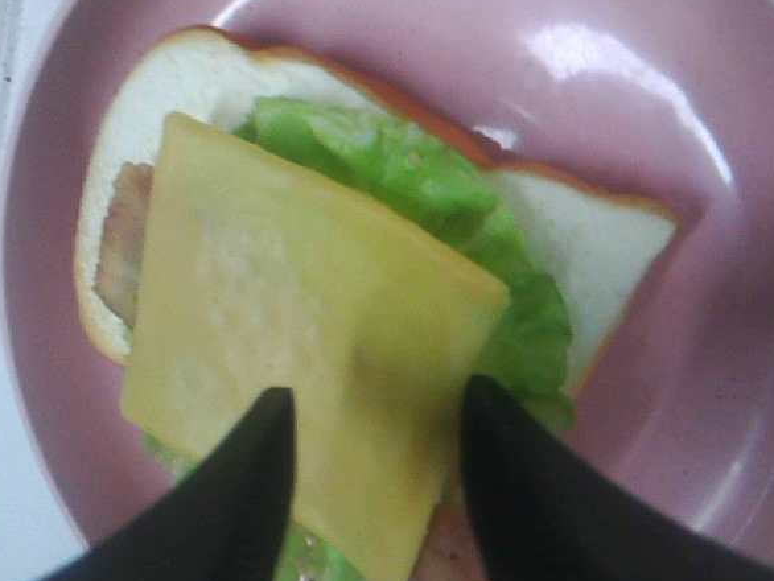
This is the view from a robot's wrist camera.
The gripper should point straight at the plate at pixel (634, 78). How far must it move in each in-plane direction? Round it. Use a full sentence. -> The planar move that aligns the end effector with the plate is 0.06 m to the right and 0.06 m up.
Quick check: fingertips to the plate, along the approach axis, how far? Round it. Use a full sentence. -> Measured along the approach axis, the fingertips are short of the plate by 0.04 m.
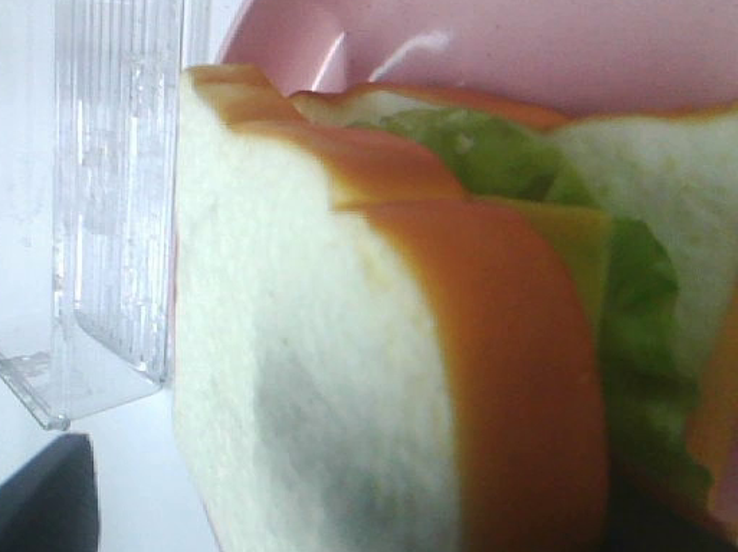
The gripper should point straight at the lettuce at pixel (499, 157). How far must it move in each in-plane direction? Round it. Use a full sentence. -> The planar move that aligns the end effector with the lettuce at pixel (499, 157) is 0.04 m to the right and 0.05 m up.
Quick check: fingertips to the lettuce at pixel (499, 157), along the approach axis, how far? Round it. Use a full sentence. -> Measured along the approach axis, the fingertips are short of the lettuce at pixel (499, 157) by 0.03 m.
